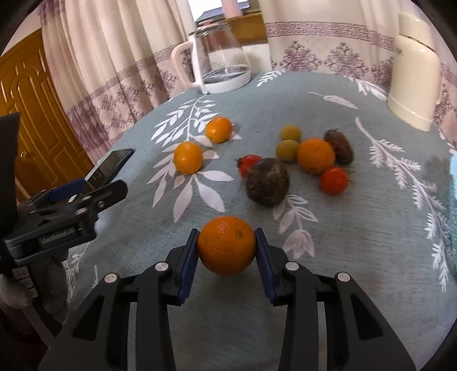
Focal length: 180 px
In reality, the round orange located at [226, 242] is 4 cm wide.
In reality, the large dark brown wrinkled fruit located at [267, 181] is 4 cm wide.
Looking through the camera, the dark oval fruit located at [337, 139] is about 15 cm away.
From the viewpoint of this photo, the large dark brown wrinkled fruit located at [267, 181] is 14 cm away.
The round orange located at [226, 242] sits 10 cm from the camera.
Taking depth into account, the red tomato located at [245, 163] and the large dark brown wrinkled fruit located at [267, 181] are 4 cm apart.
